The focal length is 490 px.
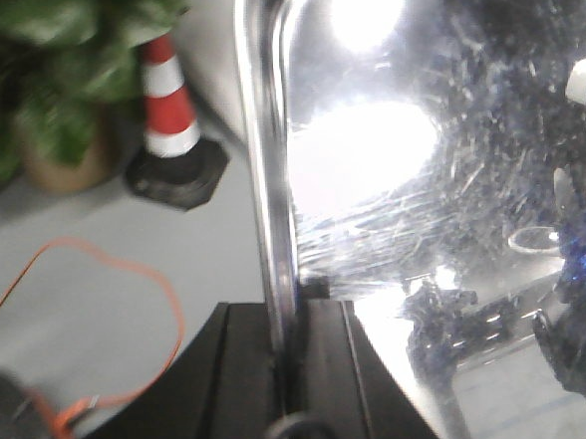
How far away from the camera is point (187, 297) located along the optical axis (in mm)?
1053

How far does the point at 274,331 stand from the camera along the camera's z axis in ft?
0.33

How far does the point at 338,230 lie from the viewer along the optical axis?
163mm

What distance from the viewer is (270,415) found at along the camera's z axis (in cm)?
8.4

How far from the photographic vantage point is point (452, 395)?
0.18m

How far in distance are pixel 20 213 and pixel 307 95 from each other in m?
1.10

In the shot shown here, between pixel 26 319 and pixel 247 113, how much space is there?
1054mm

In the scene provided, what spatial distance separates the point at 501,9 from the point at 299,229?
98mm

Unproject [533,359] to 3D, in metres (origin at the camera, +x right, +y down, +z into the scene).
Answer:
(0.090, 0.052, 0.192)

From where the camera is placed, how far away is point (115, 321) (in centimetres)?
101.5

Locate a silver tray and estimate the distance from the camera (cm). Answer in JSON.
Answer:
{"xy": [418, 174], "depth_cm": 16.8}

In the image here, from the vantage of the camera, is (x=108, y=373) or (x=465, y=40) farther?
(x=108, y=373)

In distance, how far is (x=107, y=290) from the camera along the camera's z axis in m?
1.03

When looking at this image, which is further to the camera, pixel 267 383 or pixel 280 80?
pixel 280 80

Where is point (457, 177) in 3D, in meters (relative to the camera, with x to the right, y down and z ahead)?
(0.057, -0.015, 0.171)

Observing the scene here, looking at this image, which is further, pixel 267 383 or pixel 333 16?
pixel 333 16

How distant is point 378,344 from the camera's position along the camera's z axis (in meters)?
0.18

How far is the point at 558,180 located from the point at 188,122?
1063 millimetres
